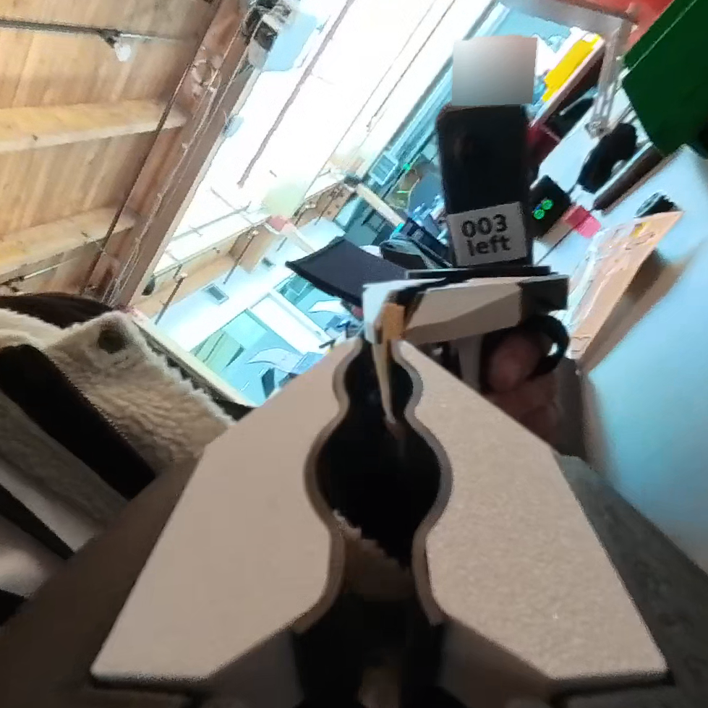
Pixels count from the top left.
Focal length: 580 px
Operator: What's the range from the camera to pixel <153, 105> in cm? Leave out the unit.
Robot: 532.1
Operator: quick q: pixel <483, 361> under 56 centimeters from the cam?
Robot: Yes.
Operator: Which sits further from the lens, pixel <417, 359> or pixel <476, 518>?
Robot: pixel <417, 359>
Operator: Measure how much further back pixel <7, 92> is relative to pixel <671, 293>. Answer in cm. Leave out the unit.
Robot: 369.4
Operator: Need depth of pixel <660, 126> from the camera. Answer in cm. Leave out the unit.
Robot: 49.8
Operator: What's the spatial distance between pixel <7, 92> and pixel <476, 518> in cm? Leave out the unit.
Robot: 483.7
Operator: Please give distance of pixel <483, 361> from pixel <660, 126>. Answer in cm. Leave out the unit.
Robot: 38.9
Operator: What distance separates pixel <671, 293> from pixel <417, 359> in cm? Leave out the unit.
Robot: 31.6
